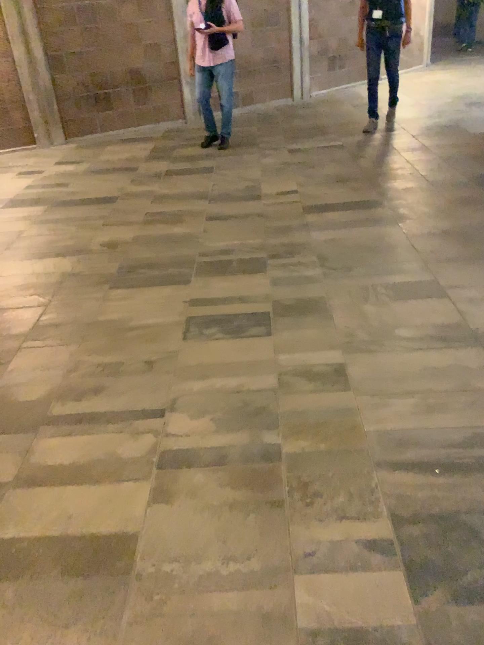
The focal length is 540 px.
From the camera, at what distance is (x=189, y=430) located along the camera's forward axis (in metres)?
2.06

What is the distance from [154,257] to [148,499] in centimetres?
206

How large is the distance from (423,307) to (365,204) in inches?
64.2

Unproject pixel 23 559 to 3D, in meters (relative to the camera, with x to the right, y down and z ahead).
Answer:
(-0.66, 0.74, 1.62)

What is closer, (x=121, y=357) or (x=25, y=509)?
(x=25, y=509)

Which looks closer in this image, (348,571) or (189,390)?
(348,571)

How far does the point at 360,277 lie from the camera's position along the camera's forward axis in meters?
3.06

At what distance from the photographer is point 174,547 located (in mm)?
1609

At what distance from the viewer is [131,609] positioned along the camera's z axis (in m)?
1.45

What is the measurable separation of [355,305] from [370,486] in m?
1.21

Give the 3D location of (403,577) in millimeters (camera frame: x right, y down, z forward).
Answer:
(443, 713, 1465)

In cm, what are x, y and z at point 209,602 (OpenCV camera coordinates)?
(-9, 77, 145)

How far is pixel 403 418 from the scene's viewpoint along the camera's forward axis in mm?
2012

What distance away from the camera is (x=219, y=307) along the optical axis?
9.48 feet

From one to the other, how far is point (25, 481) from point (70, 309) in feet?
4.21

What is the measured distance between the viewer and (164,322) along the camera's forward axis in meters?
2.80

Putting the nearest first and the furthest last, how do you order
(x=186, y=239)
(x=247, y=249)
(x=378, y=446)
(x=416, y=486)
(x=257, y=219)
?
(x=416, y=486) < (x=378, y=446) < (x=247, y=249) < (x=186, y=239) < (x=257, y=219)

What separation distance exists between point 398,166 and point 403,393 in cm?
334

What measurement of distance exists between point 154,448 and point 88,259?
1.97m

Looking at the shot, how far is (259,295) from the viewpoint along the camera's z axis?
2975mm

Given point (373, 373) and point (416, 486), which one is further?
point (373, 373)

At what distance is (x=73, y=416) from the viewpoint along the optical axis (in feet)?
7.19

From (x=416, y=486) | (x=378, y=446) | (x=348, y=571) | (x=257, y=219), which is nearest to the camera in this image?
(x=348, y=571)
